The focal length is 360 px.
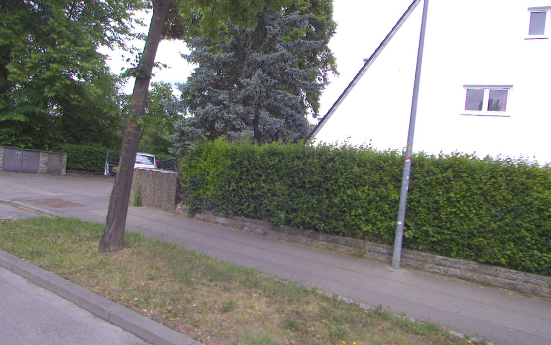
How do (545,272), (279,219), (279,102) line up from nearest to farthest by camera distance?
(545,272) → (279,219) → (279,102)

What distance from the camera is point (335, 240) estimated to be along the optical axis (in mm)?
7469

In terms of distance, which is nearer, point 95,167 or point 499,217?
point 499,217

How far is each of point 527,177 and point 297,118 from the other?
518 inches

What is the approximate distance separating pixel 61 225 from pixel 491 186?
27.0ft

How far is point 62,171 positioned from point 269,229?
15.4 metres

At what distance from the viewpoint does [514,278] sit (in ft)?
19.0

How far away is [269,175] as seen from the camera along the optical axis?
853 centimetres

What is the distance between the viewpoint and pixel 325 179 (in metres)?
7.72

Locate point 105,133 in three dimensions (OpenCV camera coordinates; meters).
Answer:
(-10.28, -2.25, 22.16)

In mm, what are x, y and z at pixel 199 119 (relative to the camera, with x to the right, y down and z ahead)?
(-3471, -2301, 16590)

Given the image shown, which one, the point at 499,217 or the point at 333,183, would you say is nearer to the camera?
the point at 499,217

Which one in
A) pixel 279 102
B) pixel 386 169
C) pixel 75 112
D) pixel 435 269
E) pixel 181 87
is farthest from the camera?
pixel 75 112

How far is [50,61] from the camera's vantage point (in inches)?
685

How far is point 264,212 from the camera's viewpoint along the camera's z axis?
27.6 feet

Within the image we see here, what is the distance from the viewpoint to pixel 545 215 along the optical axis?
5.67 metres

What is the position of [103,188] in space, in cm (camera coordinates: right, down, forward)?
(-725, 67, 1541)

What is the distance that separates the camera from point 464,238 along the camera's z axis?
6.24 meters

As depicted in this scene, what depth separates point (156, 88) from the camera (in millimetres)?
27278

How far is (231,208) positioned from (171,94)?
68.5 ft

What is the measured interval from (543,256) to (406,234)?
2.08 metres

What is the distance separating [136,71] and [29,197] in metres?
8.03
